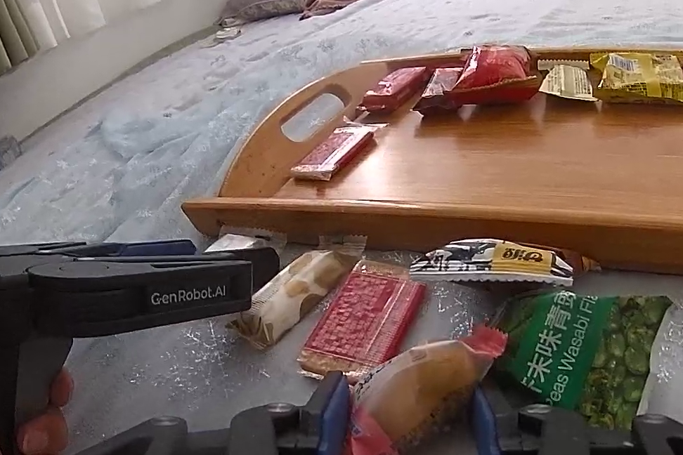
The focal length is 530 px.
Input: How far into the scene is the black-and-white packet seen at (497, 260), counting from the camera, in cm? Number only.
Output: 17.8
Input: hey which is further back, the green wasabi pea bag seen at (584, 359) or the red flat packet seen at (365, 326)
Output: red flat packet
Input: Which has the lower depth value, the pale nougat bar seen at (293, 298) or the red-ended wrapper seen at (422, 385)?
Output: red-ended wrapper
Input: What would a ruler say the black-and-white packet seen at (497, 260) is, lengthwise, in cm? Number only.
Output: 5.5
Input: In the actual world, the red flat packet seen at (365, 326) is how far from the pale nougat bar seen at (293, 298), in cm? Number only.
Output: 3.9
